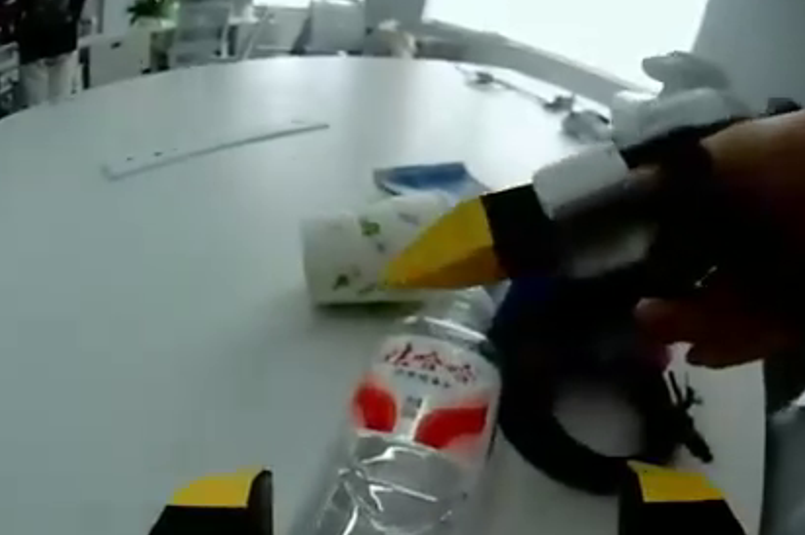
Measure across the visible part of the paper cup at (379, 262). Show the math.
Actual span ≈ 5.3 cm
Edge pixels: (375, 202), (383, 301)
Span in pixels = √((383 − 375)² + (301 − 202)²) = 99 px
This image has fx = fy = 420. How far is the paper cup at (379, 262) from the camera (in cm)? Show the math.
Depth = focal length × actual span ÷ span in pixels = 420 × 5.3 ÷ 99 = 22.5 cm
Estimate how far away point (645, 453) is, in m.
0.187
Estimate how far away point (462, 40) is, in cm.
232.8
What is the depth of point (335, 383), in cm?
19.6
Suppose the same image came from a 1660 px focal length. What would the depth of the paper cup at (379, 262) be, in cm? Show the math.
Depth = focal length × actual span ÷ span in pixels = 1660 × 5.3 ÷ 99 = 88.9 cm
